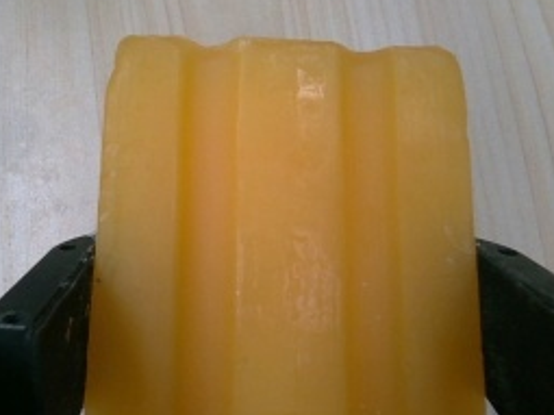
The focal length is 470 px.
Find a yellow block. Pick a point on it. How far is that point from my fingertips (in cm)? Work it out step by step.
Where the fingertips would meet: at (268, 262), depth: about 11.2 cm
Yellow block: at (285, 359), depth: about 7.8 cm
Forward = object depth - fingertip depth = 7.8 - 11.2 = -3.4 cm
Right of the fingertips: about 0.0 cm
Down from the fingertips: about 1.4 cm
Straight-line distance = sqrt(forward^2 + right^2 + down^2) = sqrt((-3.4)^2 + 0.0^2 + 1.4^2) = 3.7 cm
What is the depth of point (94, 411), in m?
0.079
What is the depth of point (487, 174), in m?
0.176
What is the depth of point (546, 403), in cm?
7.0
